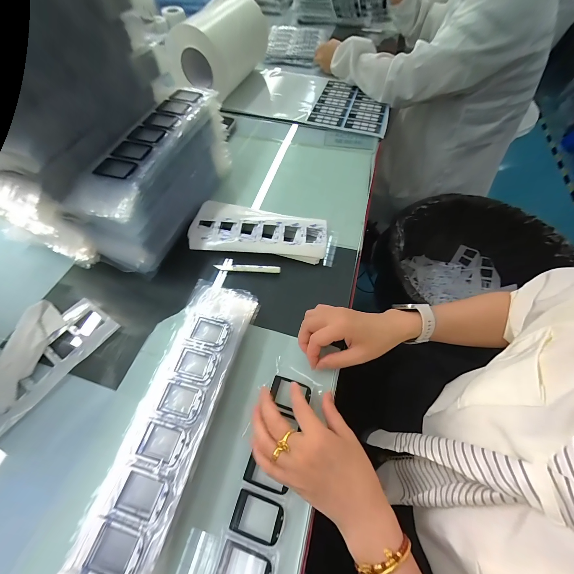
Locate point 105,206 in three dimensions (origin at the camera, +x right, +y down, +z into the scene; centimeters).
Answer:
(-23.3, -10.3, 32.3)

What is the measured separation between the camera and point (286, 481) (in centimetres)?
25.2

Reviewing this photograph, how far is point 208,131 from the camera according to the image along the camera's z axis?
1.511 ft

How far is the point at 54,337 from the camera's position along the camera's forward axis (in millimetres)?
367

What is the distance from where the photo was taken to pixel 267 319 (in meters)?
0.382

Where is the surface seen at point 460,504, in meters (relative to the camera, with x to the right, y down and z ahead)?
(0.151, 0.190, 0.220)

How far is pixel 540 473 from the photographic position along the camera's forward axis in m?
0.175

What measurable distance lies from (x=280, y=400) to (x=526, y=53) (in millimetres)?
1051

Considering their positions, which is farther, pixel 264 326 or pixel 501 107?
pixel 501 107

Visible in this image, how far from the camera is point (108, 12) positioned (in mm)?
345

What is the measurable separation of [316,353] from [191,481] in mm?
192

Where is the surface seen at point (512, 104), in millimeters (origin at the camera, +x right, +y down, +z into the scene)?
(657, -532, 734)

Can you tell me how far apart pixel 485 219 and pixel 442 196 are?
6.32 inches

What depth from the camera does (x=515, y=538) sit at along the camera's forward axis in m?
0.175

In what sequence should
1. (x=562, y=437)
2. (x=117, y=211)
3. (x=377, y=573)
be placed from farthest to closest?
(x=117, y=211) → (x=377, y=573) → (x=562, y=437)

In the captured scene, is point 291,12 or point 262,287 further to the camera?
point 291,12

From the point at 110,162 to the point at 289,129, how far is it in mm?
483

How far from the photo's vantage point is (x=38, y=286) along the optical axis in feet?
1.430

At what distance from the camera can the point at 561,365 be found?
0.200 metres

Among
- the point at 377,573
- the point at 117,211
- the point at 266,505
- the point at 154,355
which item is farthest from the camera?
the point at 154,355

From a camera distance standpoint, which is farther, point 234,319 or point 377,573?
point 234,319

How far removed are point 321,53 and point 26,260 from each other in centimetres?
94.6

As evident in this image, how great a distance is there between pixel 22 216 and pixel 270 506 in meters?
0.450
